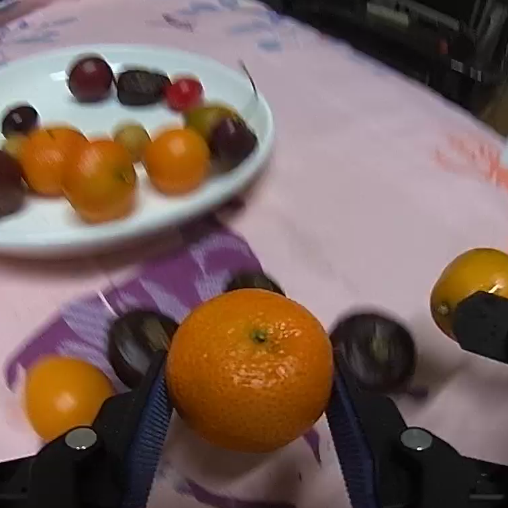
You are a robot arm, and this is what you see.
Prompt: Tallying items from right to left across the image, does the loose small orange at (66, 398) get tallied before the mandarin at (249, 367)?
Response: No

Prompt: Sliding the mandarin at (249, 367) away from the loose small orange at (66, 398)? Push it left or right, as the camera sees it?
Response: Right

